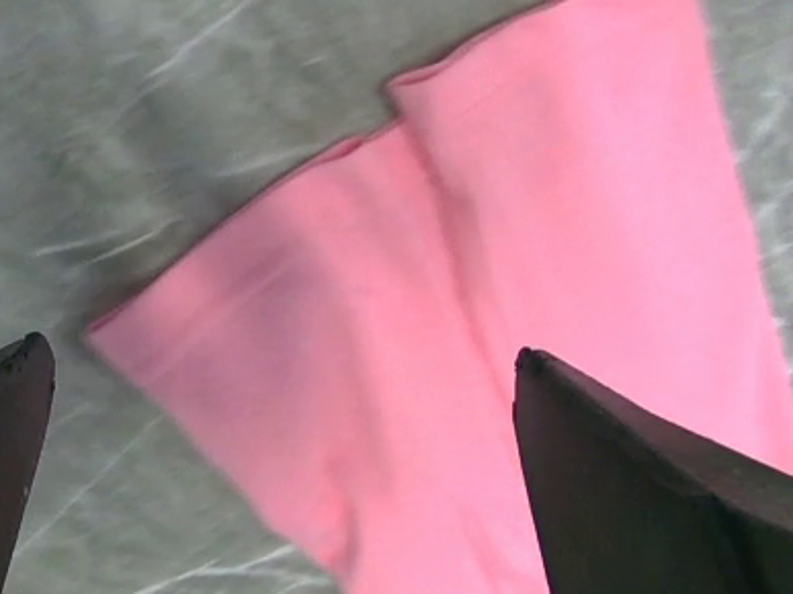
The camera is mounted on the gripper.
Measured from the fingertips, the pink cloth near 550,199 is 160 mm away.
